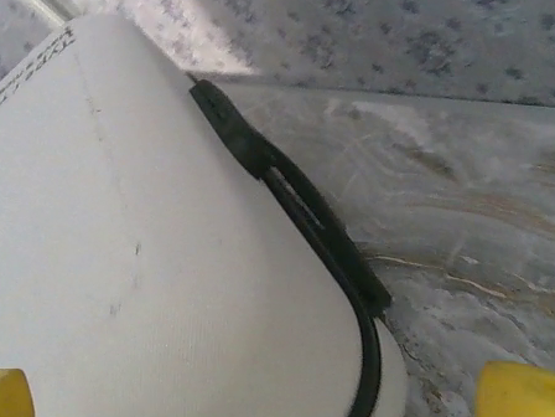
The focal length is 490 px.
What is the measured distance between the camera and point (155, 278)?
16.1 centimetres

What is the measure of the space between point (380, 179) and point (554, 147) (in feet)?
0.39

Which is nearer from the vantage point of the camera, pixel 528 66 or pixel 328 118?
pixel 528 66

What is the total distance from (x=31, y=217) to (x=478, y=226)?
264mm

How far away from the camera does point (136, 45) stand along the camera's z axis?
0.876 feet

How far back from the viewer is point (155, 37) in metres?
0.62

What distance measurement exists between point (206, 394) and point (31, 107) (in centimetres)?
19.7

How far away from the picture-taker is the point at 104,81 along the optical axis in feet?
0.78

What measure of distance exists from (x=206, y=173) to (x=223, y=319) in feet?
0.21

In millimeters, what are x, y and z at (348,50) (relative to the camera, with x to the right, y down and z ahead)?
(61, -136, 419)

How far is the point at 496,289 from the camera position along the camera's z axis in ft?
0.96

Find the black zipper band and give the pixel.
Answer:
[321,230]

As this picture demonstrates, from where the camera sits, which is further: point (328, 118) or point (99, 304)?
point (328, 118)

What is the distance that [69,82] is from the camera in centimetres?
25.2

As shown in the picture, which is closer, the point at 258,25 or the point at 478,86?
the point at 478,86

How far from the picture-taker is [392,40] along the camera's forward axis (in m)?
0.38

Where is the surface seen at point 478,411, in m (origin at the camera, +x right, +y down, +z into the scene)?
(0.039, 0.040, 0.097)

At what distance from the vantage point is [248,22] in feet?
1.53
